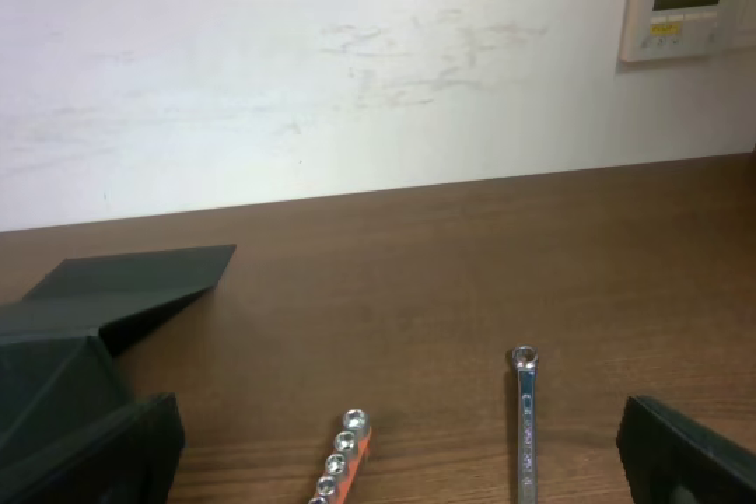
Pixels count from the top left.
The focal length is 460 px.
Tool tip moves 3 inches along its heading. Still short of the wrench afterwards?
yes
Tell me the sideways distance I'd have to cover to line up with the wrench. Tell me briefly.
Estimate: 3.7 inches right.
